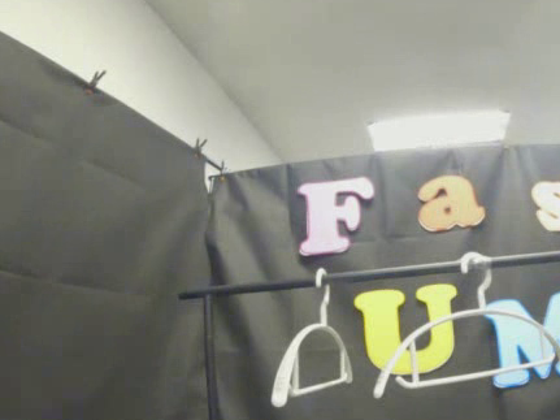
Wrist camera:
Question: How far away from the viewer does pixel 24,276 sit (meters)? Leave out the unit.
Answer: 0.854

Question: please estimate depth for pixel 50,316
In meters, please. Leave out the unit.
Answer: 0.880

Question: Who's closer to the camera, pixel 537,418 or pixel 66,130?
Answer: pixel 537,418

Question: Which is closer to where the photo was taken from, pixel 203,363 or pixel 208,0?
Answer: pixel 203,363

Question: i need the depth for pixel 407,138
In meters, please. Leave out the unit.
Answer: 3.694

